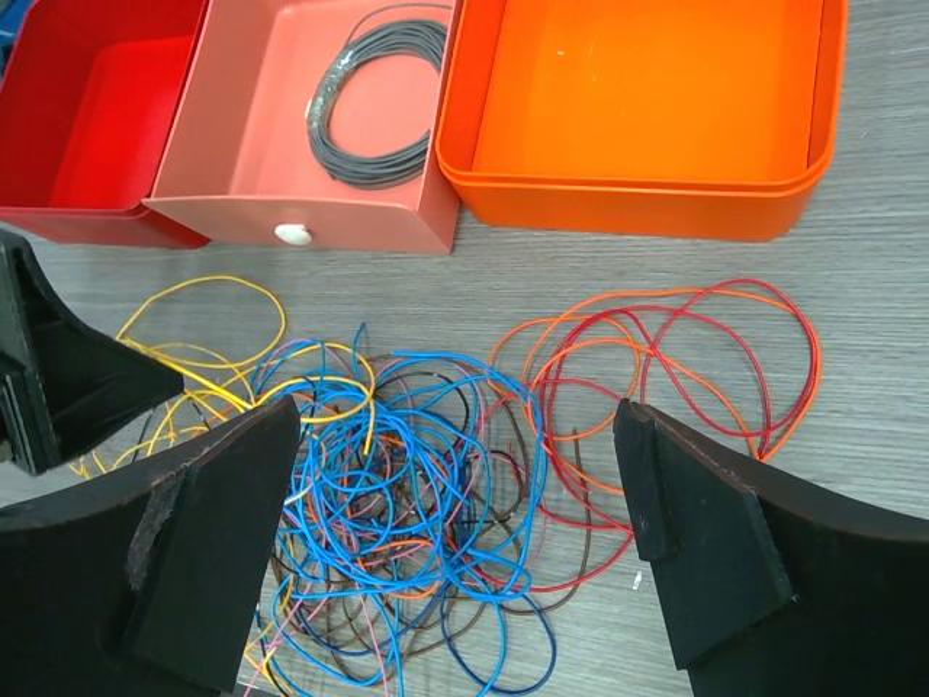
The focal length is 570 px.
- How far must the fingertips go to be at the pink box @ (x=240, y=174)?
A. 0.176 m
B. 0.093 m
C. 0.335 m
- C. 0.335 m
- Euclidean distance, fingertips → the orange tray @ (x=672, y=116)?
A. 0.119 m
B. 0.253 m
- B. 0.253 m
